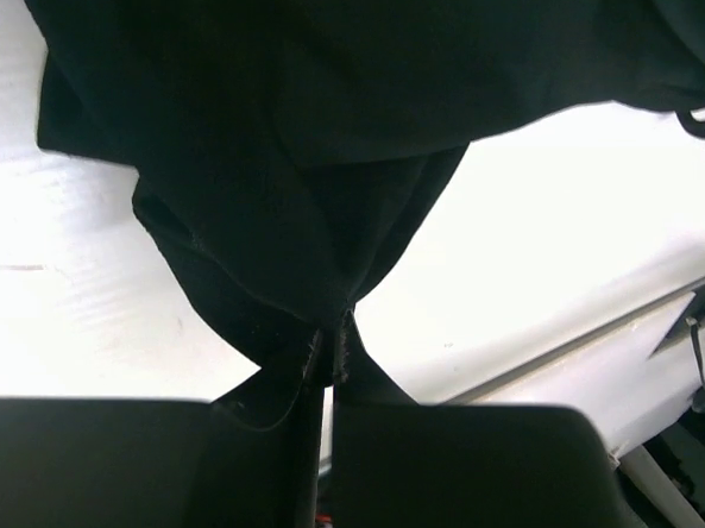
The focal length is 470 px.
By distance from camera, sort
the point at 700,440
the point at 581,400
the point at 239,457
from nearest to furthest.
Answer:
the point at 239,457
the point at 581,400
the point at 700,440

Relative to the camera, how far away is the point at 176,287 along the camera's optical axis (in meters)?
0.20

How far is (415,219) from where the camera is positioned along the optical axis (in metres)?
0.22

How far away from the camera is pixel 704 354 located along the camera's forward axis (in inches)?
28.37

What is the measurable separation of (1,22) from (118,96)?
1.26 inches

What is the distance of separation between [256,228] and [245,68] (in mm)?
52

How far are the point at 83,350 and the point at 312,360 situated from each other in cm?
14.3

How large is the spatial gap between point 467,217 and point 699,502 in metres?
4.25

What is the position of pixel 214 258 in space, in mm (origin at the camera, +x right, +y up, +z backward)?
(-47, 2, -158)

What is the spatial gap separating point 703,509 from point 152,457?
14.596ft

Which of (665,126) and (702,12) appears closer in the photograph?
(702,12)

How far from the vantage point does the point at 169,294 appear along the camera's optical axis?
0.657 ft

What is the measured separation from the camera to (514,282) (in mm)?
331

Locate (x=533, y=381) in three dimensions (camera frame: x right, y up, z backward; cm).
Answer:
(17.4, -11.3, -44.8)

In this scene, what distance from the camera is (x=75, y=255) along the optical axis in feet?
0.56

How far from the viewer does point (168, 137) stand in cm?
14.5

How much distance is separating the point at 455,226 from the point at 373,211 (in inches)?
3.49

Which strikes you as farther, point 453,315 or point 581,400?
point 581,400

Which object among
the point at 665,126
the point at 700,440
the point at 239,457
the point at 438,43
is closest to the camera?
the point at 239,457

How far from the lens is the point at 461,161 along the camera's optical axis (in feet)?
0.76

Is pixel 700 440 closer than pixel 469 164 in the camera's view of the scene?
No

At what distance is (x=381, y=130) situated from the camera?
0.18m

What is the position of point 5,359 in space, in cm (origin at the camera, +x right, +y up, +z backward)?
(-13.7, -3.8, -18.2)
